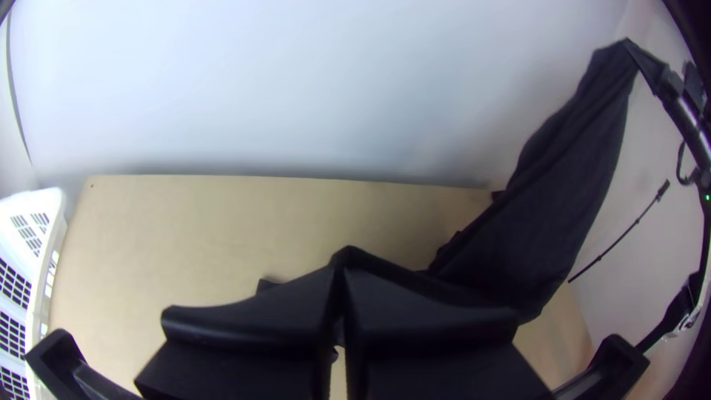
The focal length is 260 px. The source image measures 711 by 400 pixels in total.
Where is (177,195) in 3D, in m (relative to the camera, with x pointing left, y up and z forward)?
(0.270, 0.016, 0.371)

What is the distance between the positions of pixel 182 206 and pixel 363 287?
0.390 m

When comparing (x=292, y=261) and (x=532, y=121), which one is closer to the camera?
(x=292, y=261)

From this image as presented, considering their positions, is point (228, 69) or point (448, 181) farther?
point (448, 181)

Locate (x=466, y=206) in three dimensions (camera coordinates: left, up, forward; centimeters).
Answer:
(-33.7, -0.4, 61.1)

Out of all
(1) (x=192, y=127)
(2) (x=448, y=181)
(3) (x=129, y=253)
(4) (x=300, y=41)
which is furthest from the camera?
(2) (x=448, y=181)

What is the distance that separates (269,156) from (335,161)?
159 millimetres

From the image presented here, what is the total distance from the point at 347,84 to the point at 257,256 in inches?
14.10

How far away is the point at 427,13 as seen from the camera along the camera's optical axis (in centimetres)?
36.6

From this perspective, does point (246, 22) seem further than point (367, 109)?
No

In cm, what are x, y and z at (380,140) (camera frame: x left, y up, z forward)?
(-10.2, 15.4, 59.4)

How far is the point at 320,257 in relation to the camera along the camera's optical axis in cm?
38.4

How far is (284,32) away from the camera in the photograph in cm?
35.9

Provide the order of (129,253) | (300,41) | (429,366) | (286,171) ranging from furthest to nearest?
(286,171)
(300,41)
(129,253)
(429,366)

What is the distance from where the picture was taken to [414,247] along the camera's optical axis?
1.496 ft

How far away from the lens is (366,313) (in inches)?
1.94

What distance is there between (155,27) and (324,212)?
467 mm

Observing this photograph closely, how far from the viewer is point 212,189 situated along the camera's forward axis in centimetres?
40.3

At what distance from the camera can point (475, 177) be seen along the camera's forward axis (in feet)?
2.684

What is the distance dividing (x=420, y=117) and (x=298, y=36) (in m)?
0.342

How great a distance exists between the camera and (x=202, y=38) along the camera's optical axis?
0.323 metres

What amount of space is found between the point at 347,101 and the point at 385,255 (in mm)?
314

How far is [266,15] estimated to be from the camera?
32.7cm
